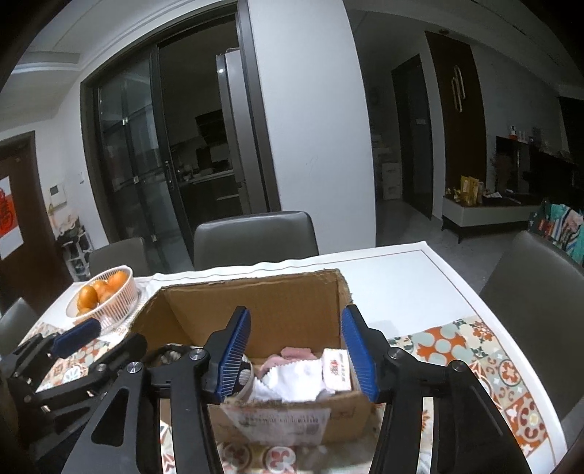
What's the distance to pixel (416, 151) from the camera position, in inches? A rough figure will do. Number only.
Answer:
97
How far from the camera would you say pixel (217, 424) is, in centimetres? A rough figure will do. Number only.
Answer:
14
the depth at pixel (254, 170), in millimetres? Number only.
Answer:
1362
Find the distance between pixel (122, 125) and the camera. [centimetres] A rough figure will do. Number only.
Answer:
114
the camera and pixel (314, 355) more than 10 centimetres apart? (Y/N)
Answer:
Y
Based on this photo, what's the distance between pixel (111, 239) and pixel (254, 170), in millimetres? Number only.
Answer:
1402
